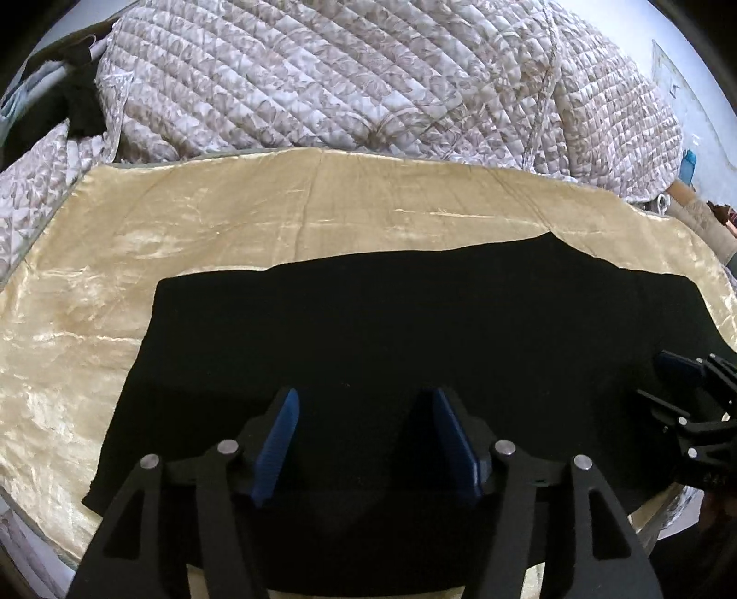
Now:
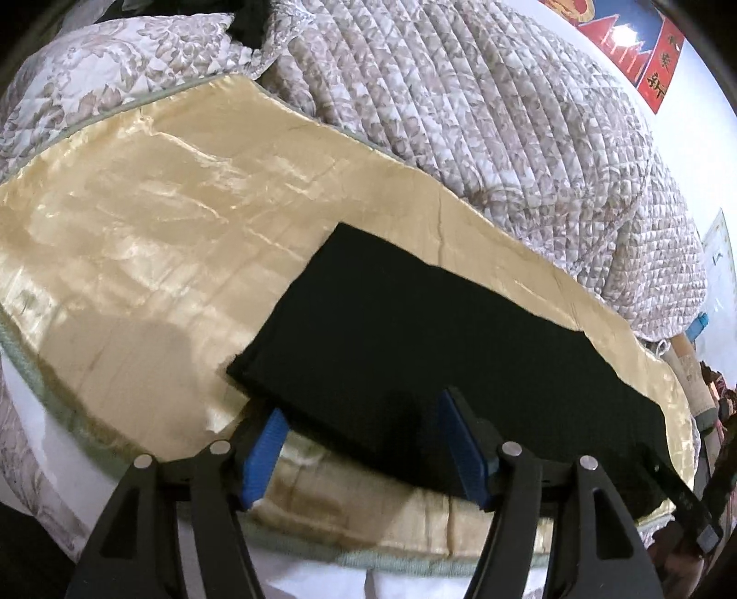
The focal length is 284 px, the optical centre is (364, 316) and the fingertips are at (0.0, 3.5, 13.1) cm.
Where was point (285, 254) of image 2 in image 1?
[124, 345]
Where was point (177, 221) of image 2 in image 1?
[52, 362]
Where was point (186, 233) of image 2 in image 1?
[57, 370]
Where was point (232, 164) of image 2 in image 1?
[92, 269]
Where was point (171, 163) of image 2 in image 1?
[52, 300]
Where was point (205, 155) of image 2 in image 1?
[74, 273]
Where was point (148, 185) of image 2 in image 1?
[38, 335]
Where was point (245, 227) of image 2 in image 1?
[95, 336]
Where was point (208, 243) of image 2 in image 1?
[67, 374]
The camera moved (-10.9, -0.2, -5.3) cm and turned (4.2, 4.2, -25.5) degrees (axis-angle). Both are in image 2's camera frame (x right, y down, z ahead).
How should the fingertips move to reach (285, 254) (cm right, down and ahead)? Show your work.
Match in image 1: (124, 345)
Lens distortion: too large to triangulate
Depth by eye ≈ 17.3 cm
Right of the camera ≈ -5.0 cm
Down from the camera ≈ -4.0 cm
From the fingertips = (right, down, depth) − fingertips = (-5.0, -4.0, 17.3) − (0.0, 3.5, 13.1) = (-5.0, -7.5, 4.2) cm
Would the fingertips close on that exact spot? no
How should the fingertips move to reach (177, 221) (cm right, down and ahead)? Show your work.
Match in image 1: (52, 362)
Lens distortion: too large to triangulate
Depth by eye ≈ 14.3 cm
Right of the camera ≈ -11.8 cm
Down from the camera ≈ -6.0 cm
From the fingertips = (right, down, depth) − fingertips = (-11.8, -6.0, 14.3) − (0.0, 3.5, 13.1) = (-11.8, -9.5, 1.2) cm
Would the fingertips close on that exact spot? no
